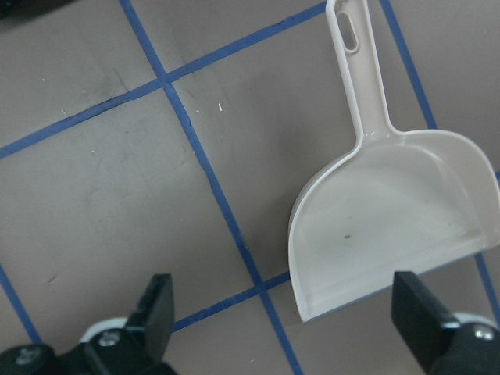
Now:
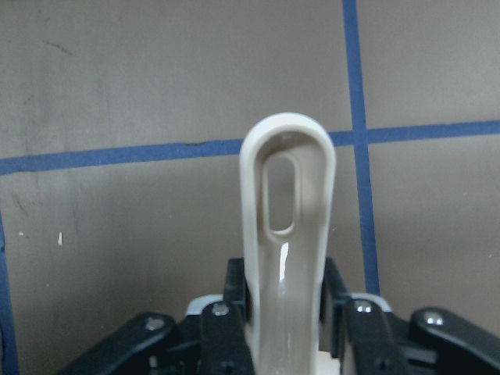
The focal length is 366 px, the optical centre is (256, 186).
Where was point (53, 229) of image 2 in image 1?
[214, 103]
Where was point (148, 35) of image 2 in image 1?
out of view
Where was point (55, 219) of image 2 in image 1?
[213, 96]
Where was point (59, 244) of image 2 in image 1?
[220, 110]
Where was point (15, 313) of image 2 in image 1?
[210, 158]
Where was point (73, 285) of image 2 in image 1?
[236, 132]
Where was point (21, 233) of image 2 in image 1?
[197, 111]
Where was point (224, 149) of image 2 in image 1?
[296, 21]
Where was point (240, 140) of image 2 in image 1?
[304, 10]
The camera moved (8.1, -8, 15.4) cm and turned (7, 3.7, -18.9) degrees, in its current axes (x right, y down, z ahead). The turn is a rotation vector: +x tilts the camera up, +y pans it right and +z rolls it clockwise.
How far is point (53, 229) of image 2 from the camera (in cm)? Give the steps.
Same point in image 1: (214, 103)
Lens distortion: small
With the camera's turn undone = (214, 103) rotated by (-7, -3.7, 18.9) degrees = (213, 135)
Disparity in x = 213 - 53 = 160 px
Pixels from centre = 213 - 256 = -43 px
Depth = (focal length · move right - pixels from centre · move ahead) / disparity = (366 · 8.1 - (-43) · 15.4) / 160 = (2964.6 - (-662.2)) / 160 = 3626.8 / 160 = 22.7 cm
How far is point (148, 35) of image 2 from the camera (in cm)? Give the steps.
Same point in image 1: out of view, so can't triangulate
Depth by eye ≈ 23.1 cm
